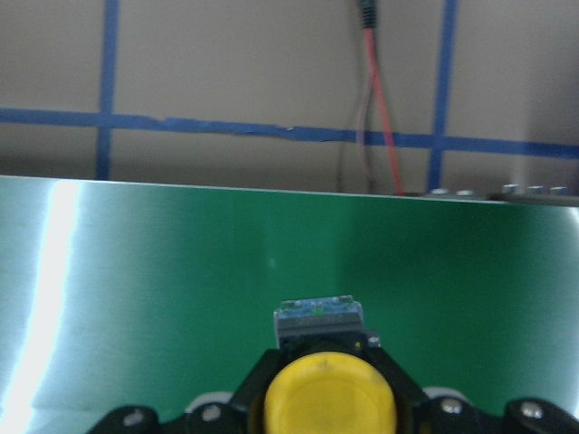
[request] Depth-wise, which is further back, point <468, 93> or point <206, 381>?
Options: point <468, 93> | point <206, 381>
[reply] point <468, 93>
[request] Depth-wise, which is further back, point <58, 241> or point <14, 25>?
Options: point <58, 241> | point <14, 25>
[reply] point <14, 25>
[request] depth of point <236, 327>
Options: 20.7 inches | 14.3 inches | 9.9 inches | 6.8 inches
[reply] 9.9 inches
